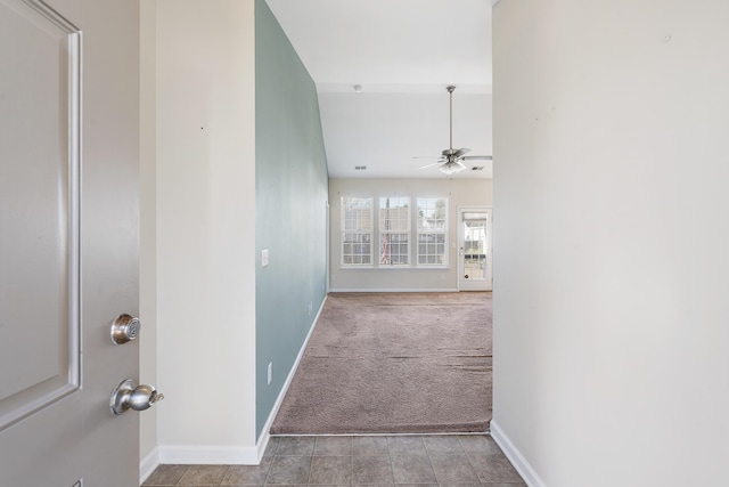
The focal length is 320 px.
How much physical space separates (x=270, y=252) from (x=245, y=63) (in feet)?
3.72

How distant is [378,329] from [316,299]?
106 centimetres

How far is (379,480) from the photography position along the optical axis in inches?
66.0

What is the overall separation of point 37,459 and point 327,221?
21.9ft

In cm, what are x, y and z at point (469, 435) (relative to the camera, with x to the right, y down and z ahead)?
(69, 125, 207)

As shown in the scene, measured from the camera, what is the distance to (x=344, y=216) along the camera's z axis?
754cm

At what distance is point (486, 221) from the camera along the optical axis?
7.67 m

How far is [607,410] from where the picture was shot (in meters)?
1.16

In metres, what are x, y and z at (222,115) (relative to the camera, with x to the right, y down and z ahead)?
(-0.80, -0.72, 1.78)

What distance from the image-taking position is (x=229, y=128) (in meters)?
1.78

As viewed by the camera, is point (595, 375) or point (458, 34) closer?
point (595, 375)

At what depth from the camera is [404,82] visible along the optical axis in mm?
3641

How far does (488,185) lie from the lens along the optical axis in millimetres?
7539

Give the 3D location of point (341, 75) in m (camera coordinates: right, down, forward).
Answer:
(-0.26, -1.84, 3.47)

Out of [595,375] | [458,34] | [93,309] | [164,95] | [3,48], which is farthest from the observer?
[458,34]

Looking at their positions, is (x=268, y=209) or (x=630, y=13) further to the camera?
(x=268, y=209)

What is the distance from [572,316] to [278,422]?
187 centimetres

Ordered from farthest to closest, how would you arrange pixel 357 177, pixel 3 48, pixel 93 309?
pixel 357 177, pixel 93 309, pixel 3 48

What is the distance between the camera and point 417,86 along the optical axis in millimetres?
4082

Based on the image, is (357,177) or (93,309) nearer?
(93,309)

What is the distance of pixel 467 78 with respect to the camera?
358 cm

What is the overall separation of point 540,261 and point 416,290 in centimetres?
607

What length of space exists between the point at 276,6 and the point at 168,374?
246 cm
